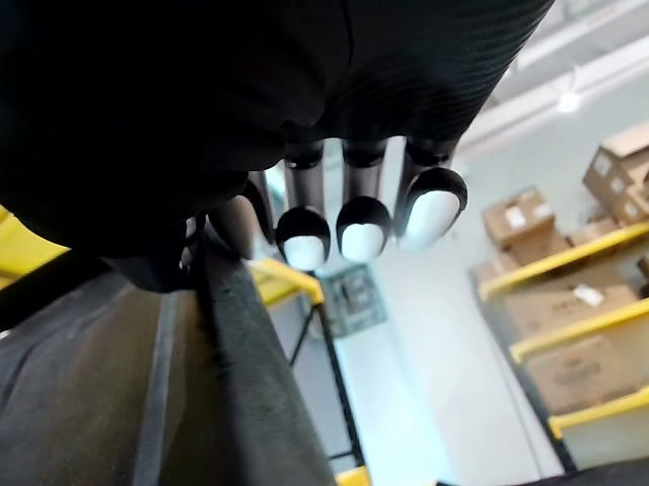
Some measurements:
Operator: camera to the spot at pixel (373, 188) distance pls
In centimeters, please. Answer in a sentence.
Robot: The spot at pixel (373, 188) appears at a camera distance of 12.6 cm.
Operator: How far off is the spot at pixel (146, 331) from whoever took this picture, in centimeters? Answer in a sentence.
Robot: The distance between the lens and the spot at pixel (146, 331) is 11.1 cm.
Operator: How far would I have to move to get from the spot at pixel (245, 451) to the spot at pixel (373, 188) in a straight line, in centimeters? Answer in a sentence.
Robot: A straight line from the spot at pixel (245, 451) to the spot at pixel (373, 188) would be 10.0 cm long.
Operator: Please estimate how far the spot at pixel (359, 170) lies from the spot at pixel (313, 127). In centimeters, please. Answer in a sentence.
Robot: In the real scene, the spot at pixel (359, 170) and the spot at pixel (313, 127) are separated by 3.6 cm, point to point.
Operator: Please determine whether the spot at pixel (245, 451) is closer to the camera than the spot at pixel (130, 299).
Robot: yes
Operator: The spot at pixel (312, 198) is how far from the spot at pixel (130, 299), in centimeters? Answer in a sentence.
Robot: The spot at pixel (130, 299) and the spot at pixel (312, 198) sit about 10.5 cm from each other.
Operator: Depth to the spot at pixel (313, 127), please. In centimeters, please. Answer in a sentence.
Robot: The camera sees the spot at pixel (313, 127) at a depth of 8.6 cm.
